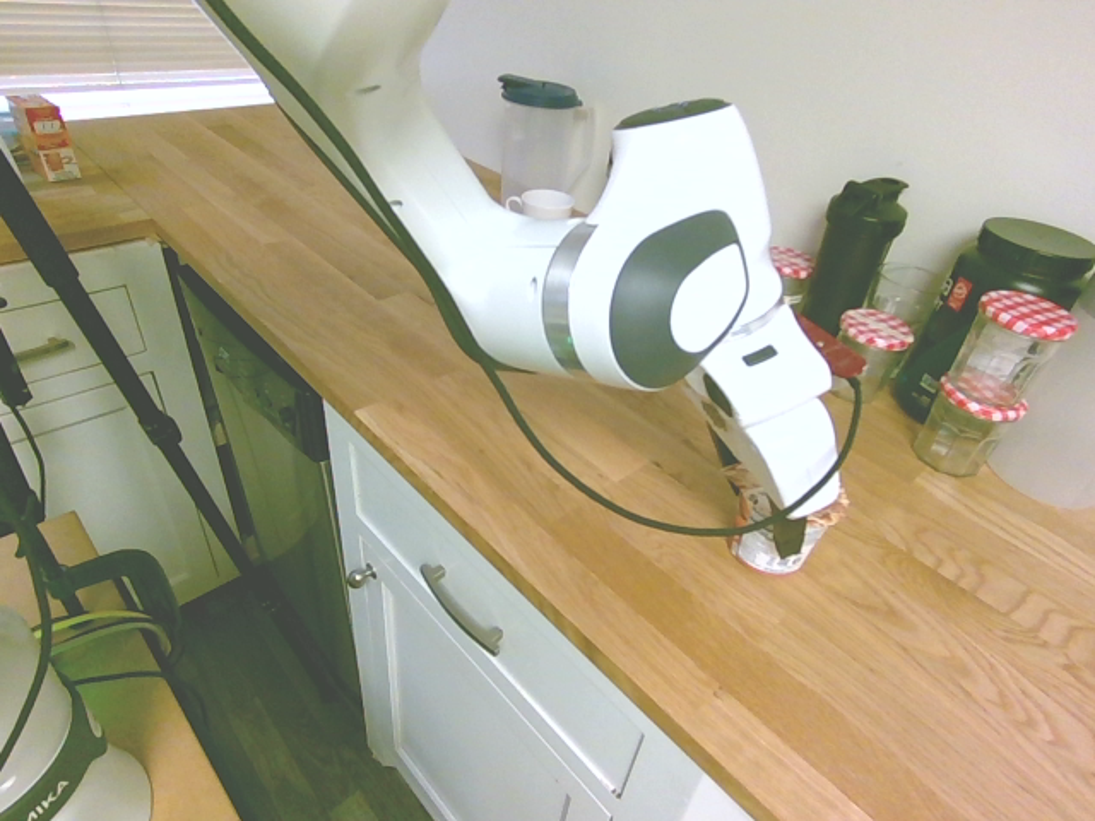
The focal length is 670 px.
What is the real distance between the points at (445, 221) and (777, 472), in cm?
24.9
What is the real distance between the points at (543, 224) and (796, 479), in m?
0.22
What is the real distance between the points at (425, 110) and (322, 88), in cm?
9.9
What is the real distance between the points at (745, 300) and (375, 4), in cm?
23.9
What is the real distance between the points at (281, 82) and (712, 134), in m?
0.22
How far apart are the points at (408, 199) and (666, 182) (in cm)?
13.6
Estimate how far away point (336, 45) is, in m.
0.23
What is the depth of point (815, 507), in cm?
42.8
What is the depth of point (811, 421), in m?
0.41
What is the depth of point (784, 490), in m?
0.42
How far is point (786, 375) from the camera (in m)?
0.40
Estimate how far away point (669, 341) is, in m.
0.34
